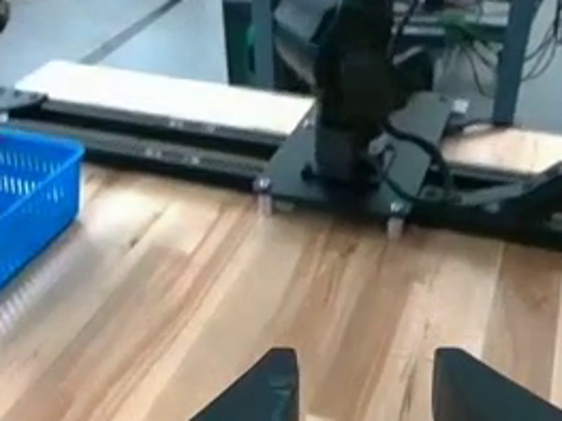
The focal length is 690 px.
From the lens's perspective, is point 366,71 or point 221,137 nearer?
point 366,71

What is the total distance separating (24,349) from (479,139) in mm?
434

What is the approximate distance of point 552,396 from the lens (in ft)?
1.29

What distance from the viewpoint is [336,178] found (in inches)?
21.54

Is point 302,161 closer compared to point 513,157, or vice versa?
point 302,161

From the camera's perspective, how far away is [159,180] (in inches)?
24.02

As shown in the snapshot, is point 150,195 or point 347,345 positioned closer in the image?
point 347,345

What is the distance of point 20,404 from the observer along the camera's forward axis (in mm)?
407

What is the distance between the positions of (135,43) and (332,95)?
2903mm

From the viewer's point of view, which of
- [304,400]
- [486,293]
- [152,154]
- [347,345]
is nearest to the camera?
[304,400]

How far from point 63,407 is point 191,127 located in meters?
0.32

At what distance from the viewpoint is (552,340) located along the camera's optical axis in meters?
0.43

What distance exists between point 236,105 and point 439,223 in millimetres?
270

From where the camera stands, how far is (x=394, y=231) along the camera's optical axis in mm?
525

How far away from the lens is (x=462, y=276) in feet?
1.60

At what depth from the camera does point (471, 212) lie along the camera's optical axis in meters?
0.52

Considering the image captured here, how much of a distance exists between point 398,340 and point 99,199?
0.940 feet

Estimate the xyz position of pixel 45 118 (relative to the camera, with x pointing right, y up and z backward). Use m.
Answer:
(-0.228, 0.088, -0.691)

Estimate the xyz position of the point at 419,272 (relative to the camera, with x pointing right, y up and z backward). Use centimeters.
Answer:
(10.0, -4.5, -49.3)

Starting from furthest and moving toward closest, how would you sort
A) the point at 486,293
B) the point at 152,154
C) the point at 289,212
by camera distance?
the point at 152,154, the point at 289,212, the point at 486,293

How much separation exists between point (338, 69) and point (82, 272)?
0.23 meters

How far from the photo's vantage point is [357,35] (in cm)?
47.8

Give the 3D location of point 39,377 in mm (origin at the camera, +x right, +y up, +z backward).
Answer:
(-148, -103, -425)
